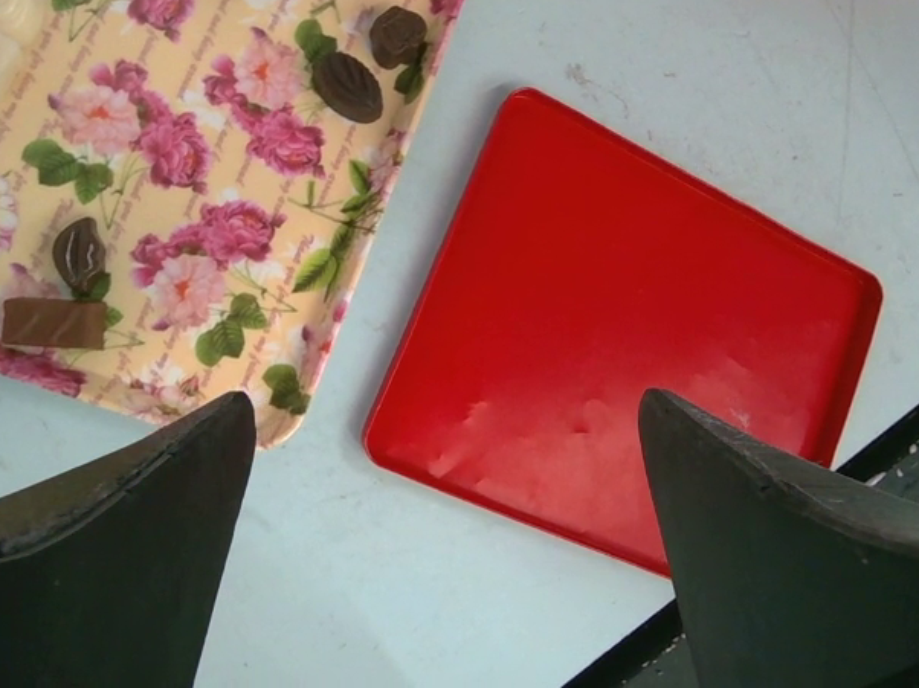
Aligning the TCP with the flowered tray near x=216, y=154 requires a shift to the left.
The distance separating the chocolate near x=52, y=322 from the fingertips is 20.2 centimetres.
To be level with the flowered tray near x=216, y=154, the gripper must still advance 16.7 centimetres.
